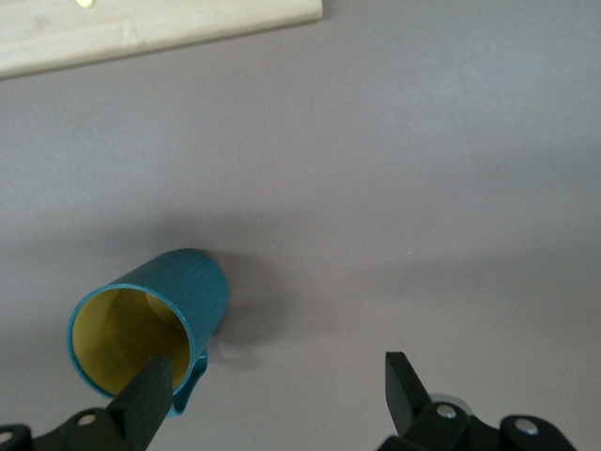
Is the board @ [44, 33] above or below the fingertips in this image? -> above
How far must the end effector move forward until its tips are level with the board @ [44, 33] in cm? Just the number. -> 12.3
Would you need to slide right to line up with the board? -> no
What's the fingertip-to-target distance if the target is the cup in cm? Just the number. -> 16.6
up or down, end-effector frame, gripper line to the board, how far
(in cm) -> 18.8 up
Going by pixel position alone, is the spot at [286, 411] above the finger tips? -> no
